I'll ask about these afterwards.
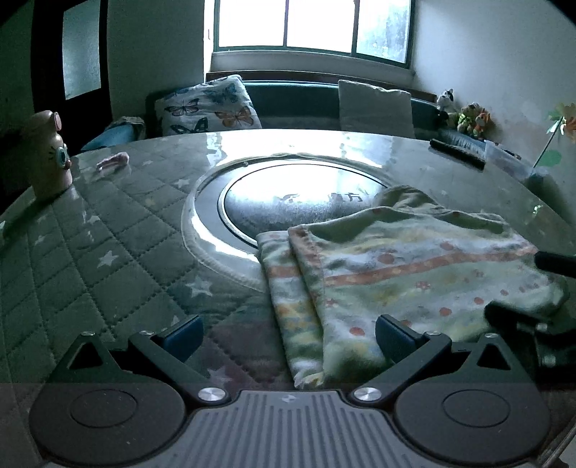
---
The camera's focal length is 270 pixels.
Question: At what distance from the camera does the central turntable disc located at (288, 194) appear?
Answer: 33.1 centimeters

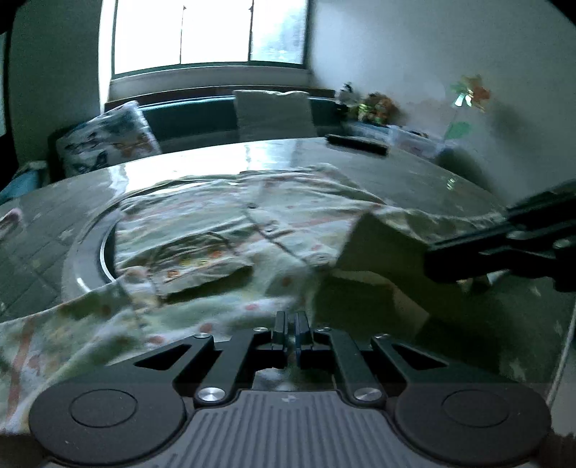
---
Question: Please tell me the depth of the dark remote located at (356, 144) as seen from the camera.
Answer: 63.6 centimeters

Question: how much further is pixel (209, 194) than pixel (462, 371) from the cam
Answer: 28.9 centimeters

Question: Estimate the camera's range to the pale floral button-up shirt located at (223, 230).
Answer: 27.4 centimeters

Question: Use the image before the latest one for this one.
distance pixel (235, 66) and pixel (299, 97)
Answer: 93.2 centimeters

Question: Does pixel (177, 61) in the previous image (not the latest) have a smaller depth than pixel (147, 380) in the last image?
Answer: no

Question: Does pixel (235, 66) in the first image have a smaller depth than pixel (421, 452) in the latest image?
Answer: no

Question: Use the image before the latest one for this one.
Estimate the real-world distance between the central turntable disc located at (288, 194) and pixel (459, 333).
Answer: 25.1 centimeters

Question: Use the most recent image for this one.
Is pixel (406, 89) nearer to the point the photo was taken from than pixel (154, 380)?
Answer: no

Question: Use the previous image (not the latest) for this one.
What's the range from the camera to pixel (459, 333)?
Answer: 14.5 centimeters

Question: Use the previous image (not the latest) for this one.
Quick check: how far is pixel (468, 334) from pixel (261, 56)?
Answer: 268.3 centimeters

